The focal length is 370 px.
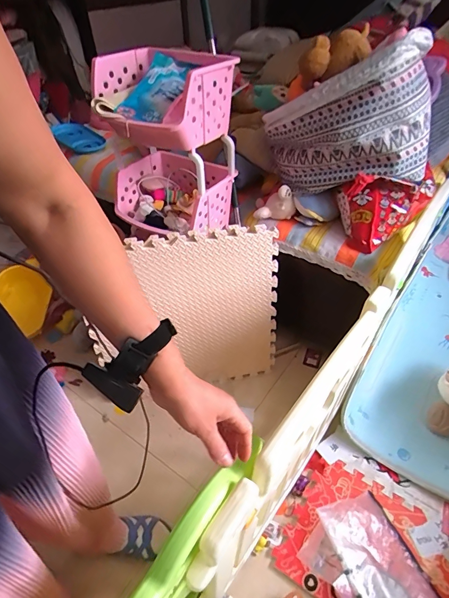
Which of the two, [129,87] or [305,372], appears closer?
[129,87]

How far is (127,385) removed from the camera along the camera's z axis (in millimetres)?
417

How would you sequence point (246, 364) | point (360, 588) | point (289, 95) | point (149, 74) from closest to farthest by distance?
1. point (360, 588)
2. point (149, 74)
3. point (289, 95)
4. point (246, 364)

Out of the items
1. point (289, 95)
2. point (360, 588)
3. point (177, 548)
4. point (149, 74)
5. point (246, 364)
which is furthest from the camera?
point (246, 364)

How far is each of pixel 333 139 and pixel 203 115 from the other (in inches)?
14.26

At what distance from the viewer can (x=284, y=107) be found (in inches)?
41.16

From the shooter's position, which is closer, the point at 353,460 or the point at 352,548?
the point at 352,548

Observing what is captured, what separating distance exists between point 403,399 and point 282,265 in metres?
0.632

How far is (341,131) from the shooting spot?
98.9cm

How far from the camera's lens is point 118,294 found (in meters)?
0.381

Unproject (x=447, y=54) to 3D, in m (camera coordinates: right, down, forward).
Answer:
(0.810, -0.889, 1.344)

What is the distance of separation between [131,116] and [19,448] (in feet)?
2.617

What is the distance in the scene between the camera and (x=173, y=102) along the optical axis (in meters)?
0.939

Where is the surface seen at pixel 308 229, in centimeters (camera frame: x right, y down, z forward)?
(27.3, -22.6, 120.4)

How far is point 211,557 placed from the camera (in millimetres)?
542

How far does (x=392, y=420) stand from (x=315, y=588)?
55.2cm

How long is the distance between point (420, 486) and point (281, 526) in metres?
0.426

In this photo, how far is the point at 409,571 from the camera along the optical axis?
3.080 feet

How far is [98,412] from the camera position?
132.8 centimetres

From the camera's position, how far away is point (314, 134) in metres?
1.041

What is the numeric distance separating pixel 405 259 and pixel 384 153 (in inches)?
16.32

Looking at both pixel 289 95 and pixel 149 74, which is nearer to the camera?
pixel 149 74

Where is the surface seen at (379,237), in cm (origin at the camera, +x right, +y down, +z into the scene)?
(46.8, -18.5, 111.5)
